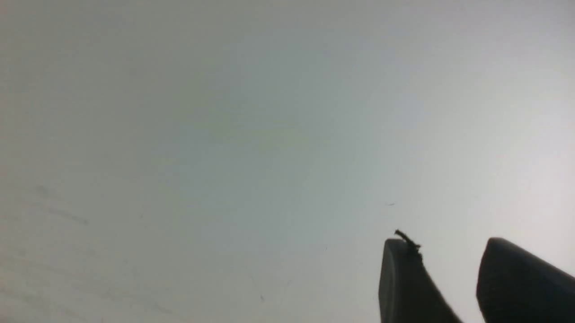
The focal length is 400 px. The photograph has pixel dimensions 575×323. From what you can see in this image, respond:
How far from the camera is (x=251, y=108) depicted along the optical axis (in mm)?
448

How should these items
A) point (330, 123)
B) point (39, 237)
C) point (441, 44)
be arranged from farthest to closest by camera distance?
point (441, 44), point (330, 123), point (39, 237)

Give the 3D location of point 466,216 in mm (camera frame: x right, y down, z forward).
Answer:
(214, 60, 494)

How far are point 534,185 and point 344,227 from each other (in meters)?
0.256

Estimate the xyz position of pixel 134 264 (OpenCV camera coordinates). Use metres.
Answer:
(-0.156, 0.098, 0.410)

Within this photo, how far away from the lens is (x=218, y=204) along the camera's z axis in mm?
432

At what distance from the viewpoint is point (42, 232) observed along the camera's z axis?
0.393 m

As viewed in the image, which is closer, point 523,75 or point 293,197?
point 293,197

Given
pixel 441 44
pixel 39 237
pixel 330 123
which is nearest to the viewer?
pixel 39 237

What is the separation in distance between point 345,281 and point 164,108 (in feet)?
0.901

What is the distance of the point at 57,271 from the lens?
394mm

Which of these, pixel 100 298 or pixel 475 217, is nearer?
pixel 100 298

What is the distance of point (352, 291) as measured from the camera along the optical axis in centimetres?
45.9

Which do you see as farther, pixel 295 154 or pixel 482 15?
pixel 482 15

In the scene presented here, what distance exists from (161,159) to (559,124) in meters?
0.498

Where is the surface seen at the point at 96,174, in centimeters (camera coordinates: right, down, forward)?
(-19.3, 0.8, 40.7)

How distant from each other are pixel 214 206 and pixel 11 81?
0.761 ft

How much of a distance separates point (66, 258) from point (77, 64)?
0.193 m

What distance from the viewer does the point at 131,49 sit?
16.72 inches

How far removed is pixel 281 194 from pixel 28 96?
0.271m

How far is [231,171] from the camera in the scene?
1.436 ft

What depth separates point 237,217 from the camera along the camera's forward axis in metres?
0.436

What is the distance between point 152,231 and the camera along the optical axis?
41.5cm
